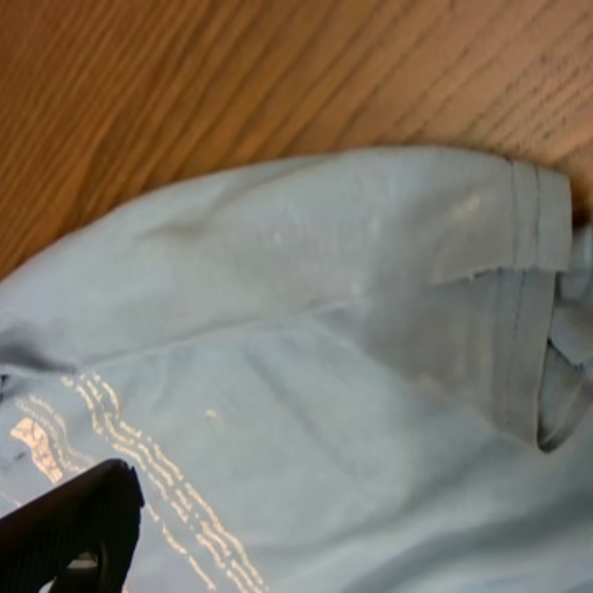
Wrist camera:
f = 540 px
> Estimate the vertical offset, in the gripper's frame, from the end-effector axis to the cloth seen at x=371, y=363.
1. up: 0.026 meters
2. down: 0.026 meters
2
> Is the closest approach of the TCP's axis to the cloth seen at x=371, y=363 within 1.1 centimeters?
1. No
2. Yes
1
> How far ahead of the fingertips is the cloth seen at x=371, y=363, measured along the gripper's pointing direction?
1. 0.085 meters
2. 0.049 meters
1
